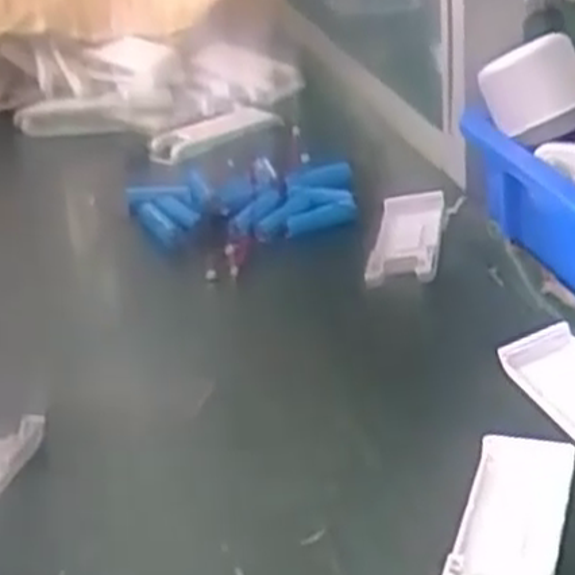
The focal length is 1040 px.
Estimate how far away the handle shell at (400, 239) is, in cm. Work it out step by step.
Edge pixels: (425, 192), (425, 282)
True size ≈ 5.5 cm
Apparent size = 282 − 192 = 90 px
Distance from the camera = focal length × true size ÷ apparent size = 1040 × 5.5 ÷ 90 = 63.6 cm
